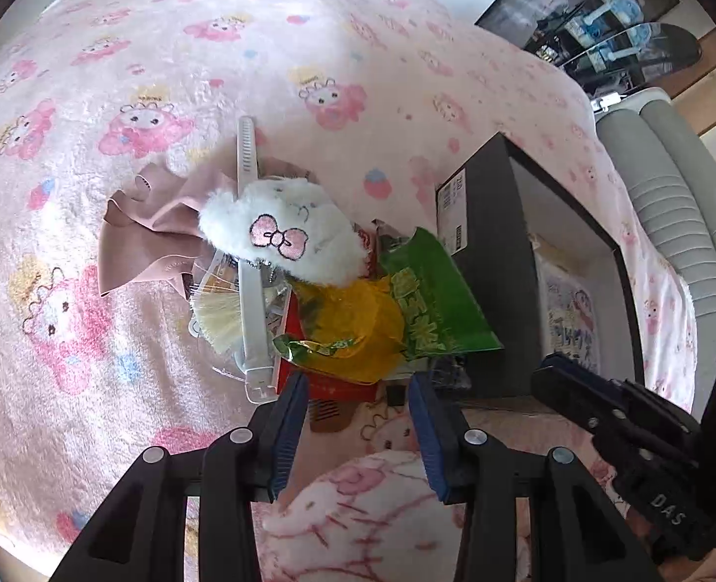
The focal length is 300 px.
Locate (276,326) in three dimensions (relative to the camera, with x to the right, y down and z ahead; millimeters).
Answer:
(-53, 23, 189)

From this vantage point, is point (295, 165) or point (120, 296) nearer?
point (120, 296)

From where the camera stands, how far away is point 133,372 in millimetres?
149

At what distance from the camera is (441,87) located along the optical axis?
41.7cm

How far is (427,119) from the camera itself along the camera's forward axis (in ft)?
1.167

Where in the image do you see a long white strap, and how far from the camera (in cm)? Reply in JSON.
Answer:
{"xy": [251, 277], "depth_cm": 19.0}

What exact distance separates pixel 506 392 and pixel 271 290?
0.546 feet

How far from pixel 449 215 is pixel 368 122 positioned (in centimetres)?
13.9

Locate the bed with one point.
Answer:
(110,79)

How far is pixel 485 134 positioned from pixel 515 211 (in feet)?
1.016

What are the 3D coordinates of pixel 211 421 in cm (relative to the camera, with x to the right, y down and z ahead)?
(-9.3, 8.2, 16.3)

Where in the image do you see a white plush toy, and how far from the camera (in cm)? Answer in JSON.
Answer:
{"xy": [283, 227], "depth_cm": 16.7}

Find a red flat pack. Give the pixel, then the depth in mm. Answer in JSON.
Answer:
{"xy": [336, 387], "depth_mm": 197}

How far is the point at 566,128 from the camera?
0.611 m

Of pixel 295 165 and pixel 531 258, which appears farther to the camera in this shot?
pixel 295 165

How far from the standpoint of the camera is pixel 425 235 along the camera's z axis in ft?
0.705

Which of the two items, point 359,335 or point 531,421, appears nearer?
point 359,335

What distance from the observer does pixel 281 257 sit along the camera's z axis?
0.551 feet

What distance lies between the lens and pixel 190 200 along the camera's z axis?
0.588 ft

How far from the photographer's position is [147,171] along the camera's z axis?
0.589 feet

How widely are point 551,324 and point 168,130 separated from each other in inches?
16.65

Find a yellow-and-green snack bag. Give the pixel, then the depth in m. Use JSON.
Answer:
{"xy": [357, 325], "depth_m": 0.178}

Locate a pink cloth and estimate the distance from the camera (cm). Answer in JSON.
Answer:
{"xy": [151, 232], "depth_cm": 17.0}
